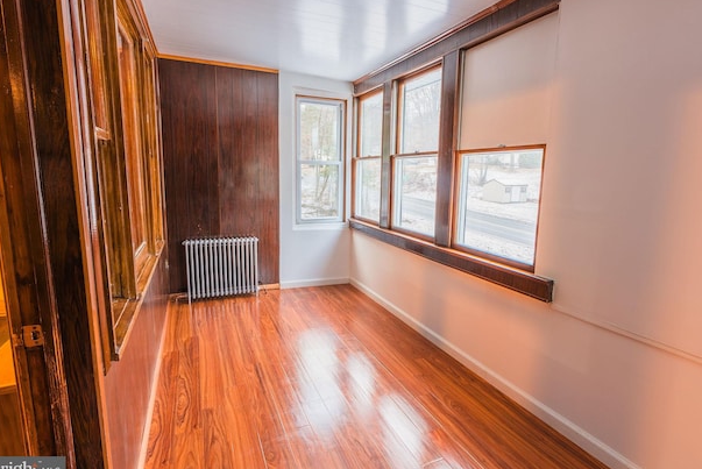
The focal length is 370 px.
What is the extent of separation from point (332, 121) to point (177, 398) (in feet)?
11.1

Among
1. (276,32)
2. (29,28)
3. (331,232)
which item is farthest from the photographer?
(331,232)

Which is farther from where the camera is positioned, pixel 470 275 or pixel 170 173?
pixel 170 173

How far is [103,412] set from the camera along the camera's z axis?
1.15m

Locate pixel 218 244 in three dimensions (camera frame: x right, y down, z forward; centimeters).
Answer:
(-143, 11, 401)

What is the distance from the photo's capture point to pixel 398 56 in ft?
11.2

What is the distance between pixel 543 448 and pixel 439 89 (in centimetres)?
260

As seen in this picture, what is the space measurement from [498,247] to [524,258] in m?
0.23

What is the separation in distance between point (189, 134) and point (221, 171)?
0.49 meters

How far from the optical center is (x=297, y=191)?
176 inches

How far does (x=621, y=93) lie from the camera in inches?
66.6

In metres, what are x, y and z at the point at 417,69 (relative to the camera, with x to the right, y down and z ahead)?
(0.58, -1.44, 3.22)

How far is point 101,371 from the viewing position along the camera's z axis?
1.15 m

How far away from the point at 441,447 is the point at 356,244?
9.46ft

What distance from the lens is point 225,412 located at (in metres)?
2.21

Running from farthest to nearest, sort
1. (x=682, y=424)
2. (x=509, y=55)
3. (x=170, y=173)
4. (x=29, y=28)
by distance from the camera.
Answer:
1. (x=170, y=173)
2. (x=509, y=55)
3. (x=682, y=424)
4. (x=29, y=28)

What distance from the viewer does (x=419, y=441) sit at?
1.97 meters

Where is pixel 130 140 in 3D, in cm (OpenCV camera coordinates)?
(-128, -55, 218)

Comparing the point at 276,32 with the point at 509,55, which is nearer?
the point at 509,55

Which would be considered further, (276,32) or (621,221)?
(276,32)

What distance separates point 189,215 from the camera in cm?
401

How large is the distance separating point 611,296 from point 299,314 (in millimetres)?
2708

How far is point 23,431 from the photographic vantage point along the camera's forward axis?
40.9 inches
